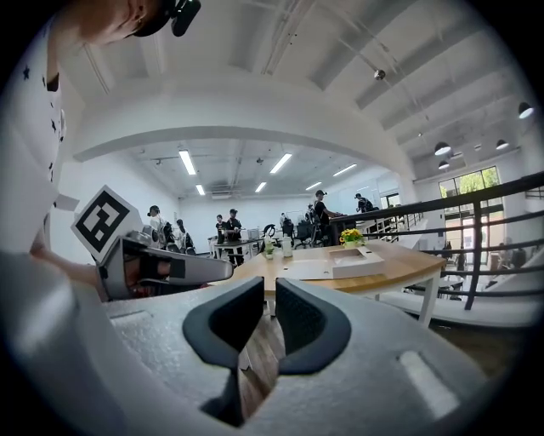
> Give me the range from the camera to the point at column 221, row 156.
375 cm
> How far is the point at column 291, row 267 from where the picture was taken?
77 cm
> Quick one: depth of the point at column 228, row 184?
590 cm
